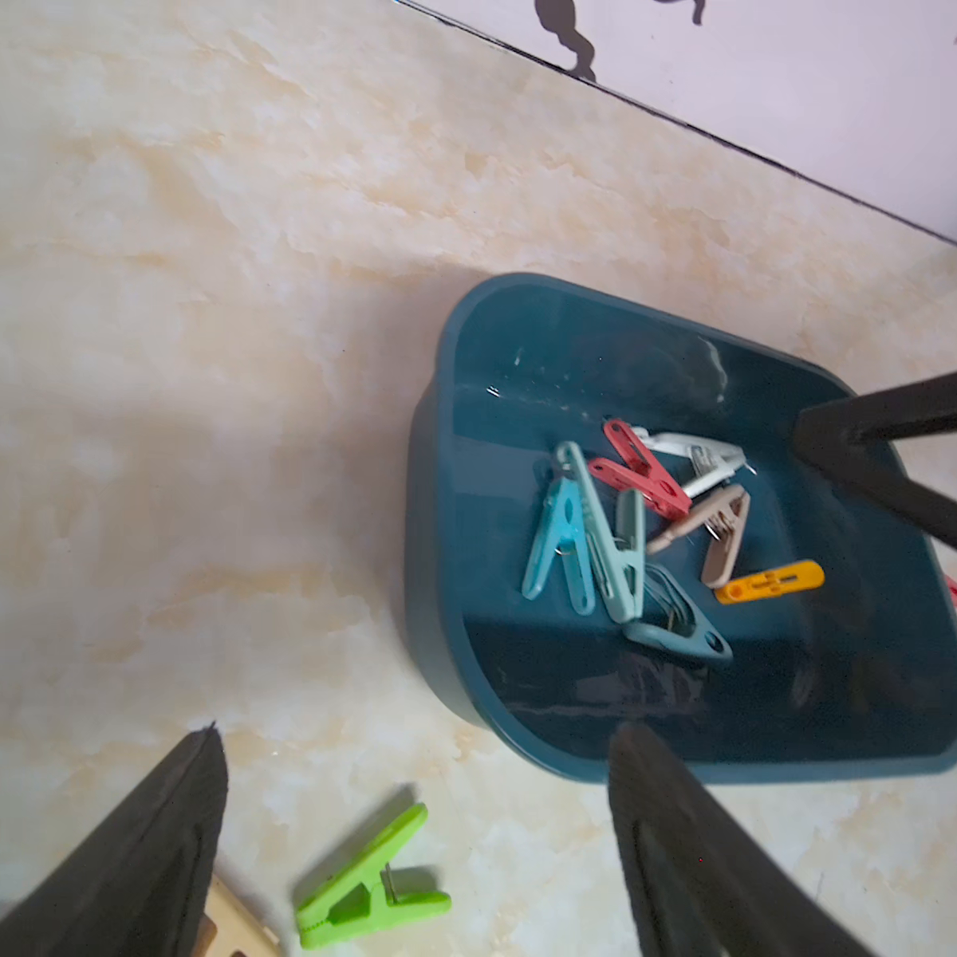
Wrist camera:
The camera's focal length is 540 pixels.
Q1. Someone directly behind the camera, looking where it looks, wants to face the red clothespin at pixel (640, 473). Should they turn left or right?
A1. right

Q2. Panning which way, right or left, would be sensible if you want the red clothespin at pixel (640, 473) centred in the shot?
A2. right

